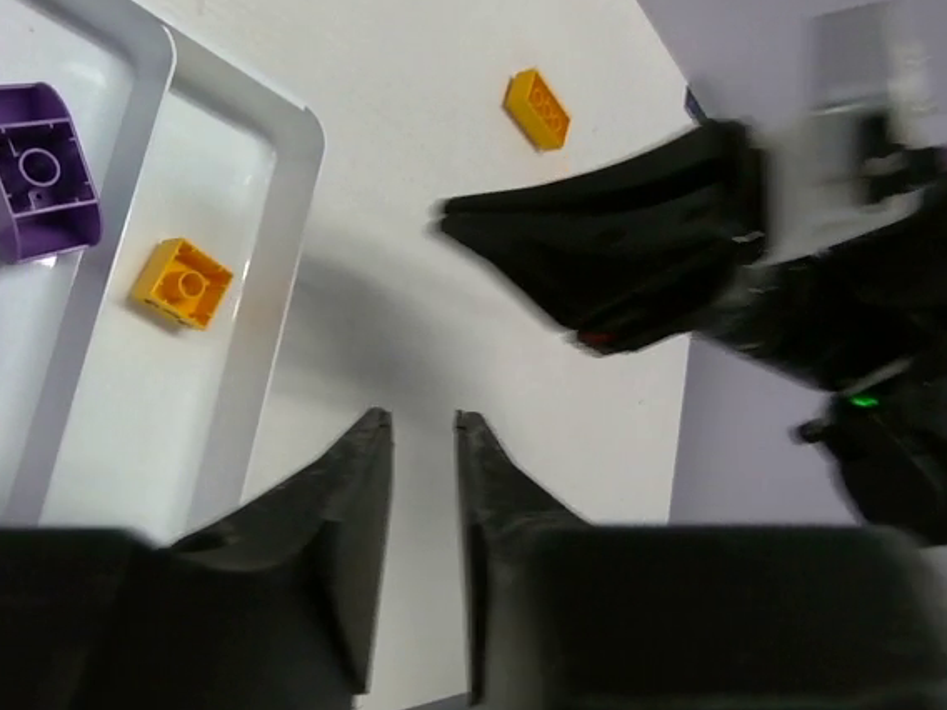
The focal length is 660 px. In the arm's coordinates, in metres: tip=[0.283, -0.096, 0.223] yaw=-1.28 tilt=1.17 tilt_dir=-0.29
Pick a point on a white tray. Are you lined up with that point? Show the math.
White tray: pixel (104, 415)
Going straight down, the gripper lands at: (69, 389)
Gap right in the picture ~ 0.023 m
Gap up in the picture ~ -0.013 m
Picture right, in the arm's axes = (cos(yaw), sin(yaw)) = (cos(-1.28), sin(-1.28)) = (0.287, -0.958)
Picture up, in the arm's axes = (-sin(yaw), cos(yaw)) = (0.958, 0.287)
Move = gap right * picture right + gap up * picture up = 0.023 * (0.287, -0.958) + (-0.013) * (0.958, 0.287) = (-0.006, -0.026) m
New position = tip + move = (0.283, -0.096) + (-0.006, -0.026) = (0.277, -0.122) m
Distance to move = sqrt((-0.006)**2 + (-0.026)**2) = 0.027 m
Lined up (within 0.02 m)? 0.027 >= 0.02, so no
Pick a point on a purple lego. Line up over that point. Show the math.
Purple lego: pixel (12, 135)
Going straight down, the gripper lands at: (69, 389)
Gap right in the picture ~ -0.029 m
Gap up in the picture ~ 0.093 m
Picture right, in the arm's axes = (cos(yaw), sin(yaw)) = (cos(-1.28), sin(-1.28)) = (0.287, -0.958)
Picture up, in the arm's axes = (-sin(yaw), cos(yaw)) = (0.958, 0.287)
Move = gap right * picture right + gap up * picture up = -0.029 * (0.287, -0.958) + 0.093 * (0.958, 0.287) = (0.081, 0.054) m
New position = tip + move = (0.283, -0.096) + (0.081, 0.054) = (0.364, -0.042) m
Distance to move = sqrt(0.081**2 + 0.054**2) = 0.097 m
Lined up to begin with (within 0.02 m)? 0.097 >= 0.02, so no
